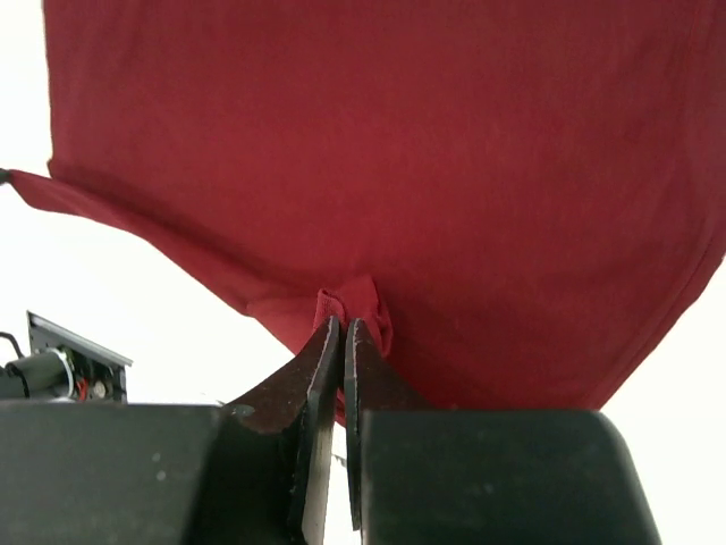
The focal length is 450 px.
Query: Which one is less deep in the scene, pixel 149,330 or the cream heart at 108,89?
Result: not found
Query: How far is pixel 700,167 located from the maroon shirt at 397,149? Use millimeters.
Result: approximately 162 millimeters
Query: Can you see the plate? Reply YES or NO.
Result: NO
